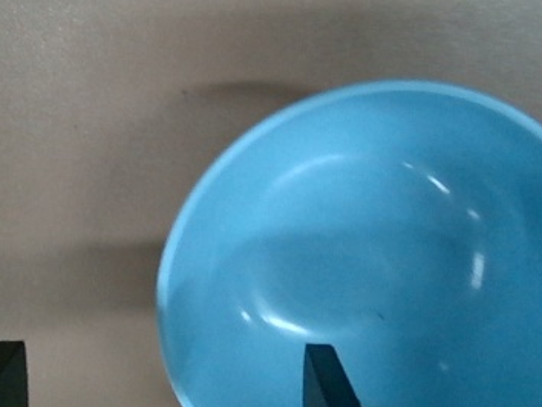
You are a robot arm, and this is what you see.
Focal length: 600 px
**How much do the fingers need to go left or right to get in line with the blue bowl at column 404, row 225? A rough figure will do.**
right 84 mm

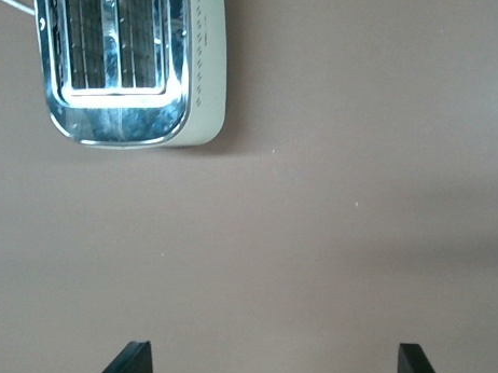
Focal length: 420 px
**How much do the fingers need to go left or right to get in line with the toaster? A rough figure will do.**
left 165 mm

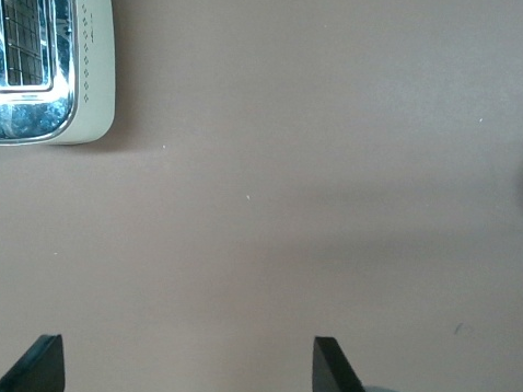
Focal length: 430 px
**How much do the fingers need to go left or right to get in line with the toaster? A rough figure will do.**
left 197 mm

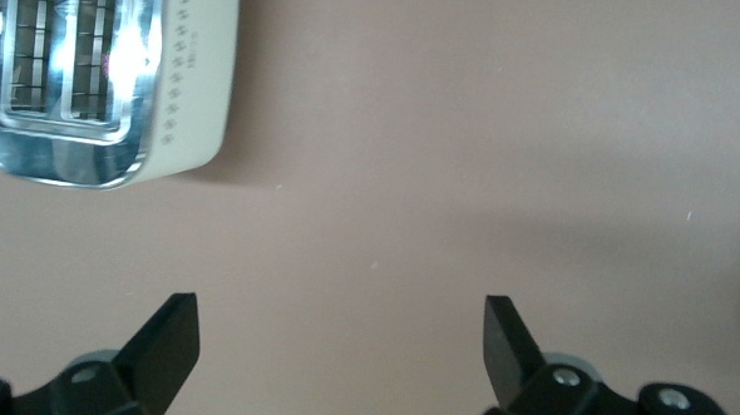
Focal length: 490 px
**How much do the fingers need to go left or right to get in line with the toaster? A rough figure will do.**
left 213 mm

